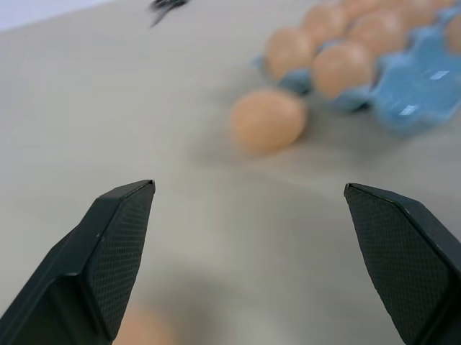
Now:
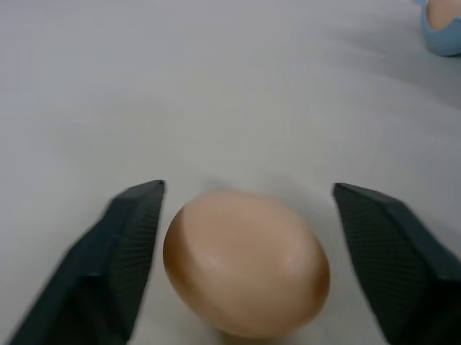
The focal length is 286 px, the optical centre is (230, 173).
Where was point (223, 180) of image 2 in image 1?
hidden
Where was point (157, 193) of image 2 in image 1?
on the gripper
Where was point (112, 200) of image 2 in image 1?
on the gripper
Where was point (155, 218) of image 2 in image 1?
on the gripper
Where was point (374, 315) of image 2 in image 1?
on the gripper
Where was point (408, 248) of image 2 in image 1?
on the gripper
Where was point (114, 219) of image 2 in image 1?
on the gripper
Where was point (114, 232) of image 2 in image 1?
on the gripper
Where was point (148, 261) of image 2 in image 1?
on the gripper
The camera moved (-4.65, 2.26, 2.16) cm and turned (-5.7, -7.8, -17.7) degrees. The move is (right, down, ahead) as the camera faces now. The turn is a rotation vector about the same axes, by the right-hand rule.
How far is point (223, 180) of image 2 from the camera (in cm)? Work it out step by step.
In image 1: hidden, so can't triangulate
Depth by eye ≈ 13.1 cm
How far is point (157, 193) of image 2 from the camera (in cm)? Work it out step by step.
In image 1: it moves with the camera, so can't triangulate
Depth by eye ≈ 8.0 cm
